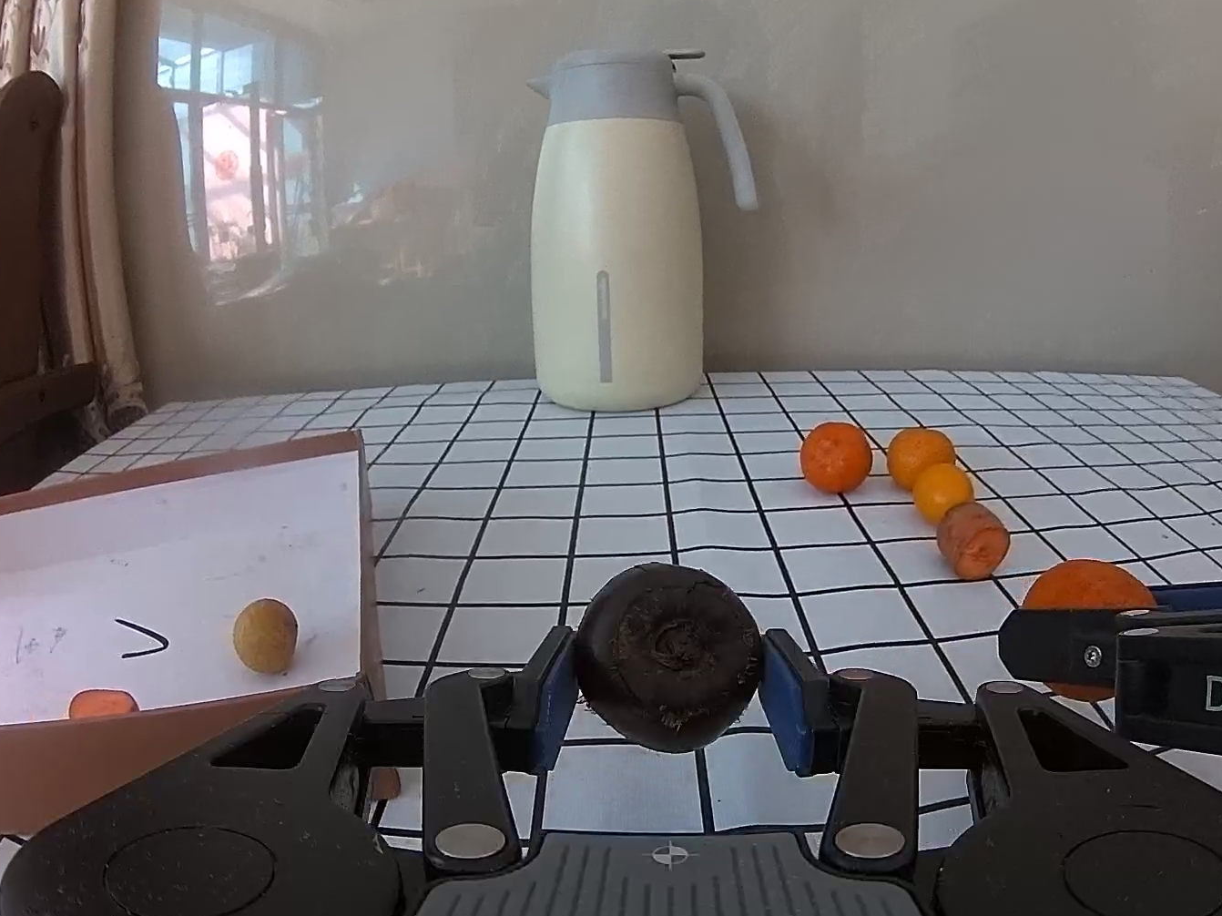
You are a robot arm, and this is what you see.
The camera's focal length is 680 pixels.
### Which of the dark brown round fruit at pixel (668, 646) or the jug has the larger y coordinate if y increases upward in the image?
The jug.

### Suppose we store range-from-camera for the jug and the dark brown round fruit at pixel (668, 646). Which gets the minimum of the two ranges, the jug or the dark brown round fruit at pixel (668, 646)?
The dark brown round fruit.

